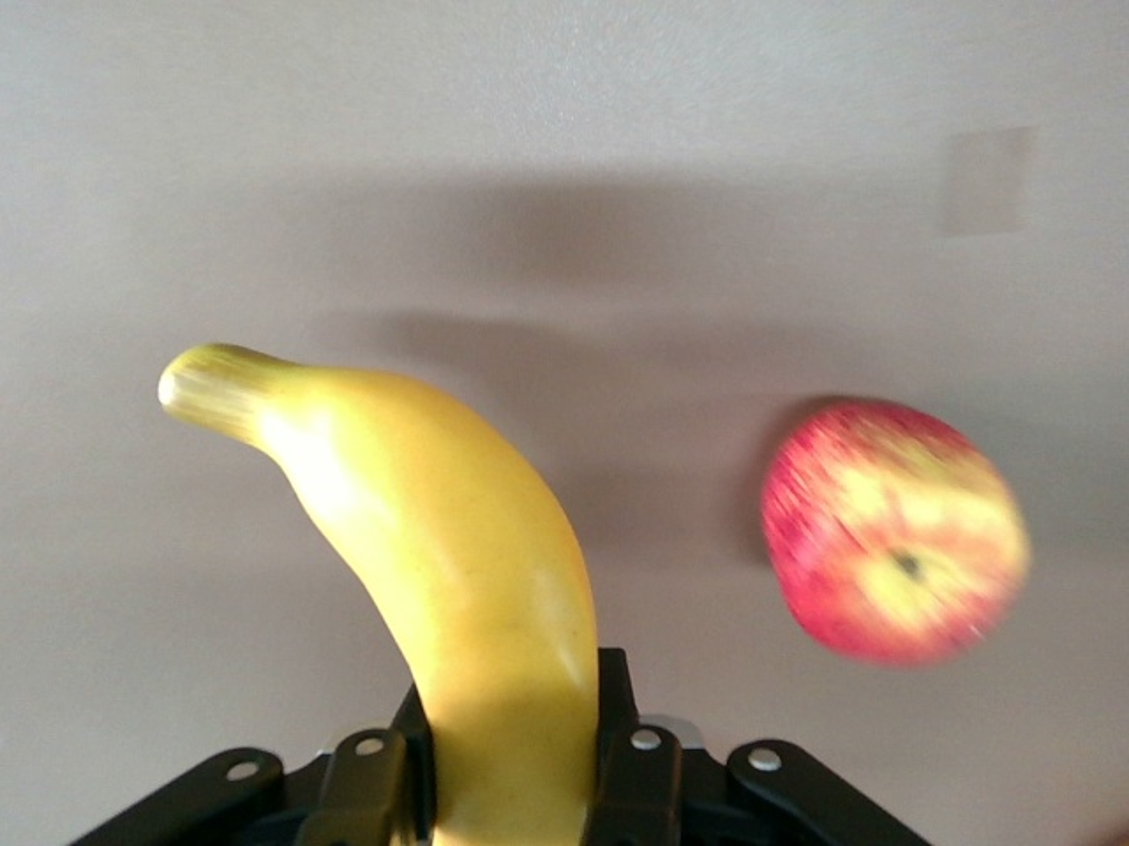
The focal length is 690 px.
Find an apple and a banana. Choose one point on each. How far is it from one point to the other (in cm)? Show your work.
Apple: at (900, 547), depth ≈ 18.6 cm
Banana: at (452, 533), depth ≈ 11.7 cm
Offset in the image plane ≈ 11.1 cm
Depth offset = 18.6 - 11.7 = 6.9 cm
Straight-line distance = √(offset in the image plane² + depth offset²) = √(11.1² + 6.9²) = 13.1 cm
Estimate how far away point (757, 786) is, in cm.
10.3
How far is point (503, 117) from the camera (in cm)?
20.3
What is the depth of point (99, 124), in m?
0.210
